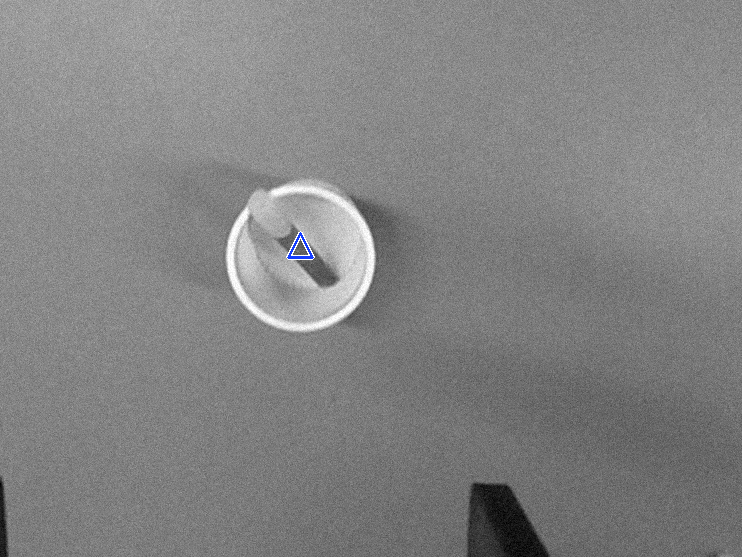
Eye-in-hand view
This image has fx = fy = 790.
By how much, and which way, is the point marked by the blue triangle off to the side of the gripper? Right 0.7 in.
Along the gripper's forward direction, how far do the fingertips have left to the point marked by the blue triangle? Around 13.4 in.
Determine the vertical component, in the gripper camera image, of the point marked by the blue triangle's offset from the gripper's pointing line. Up 1.0 in.
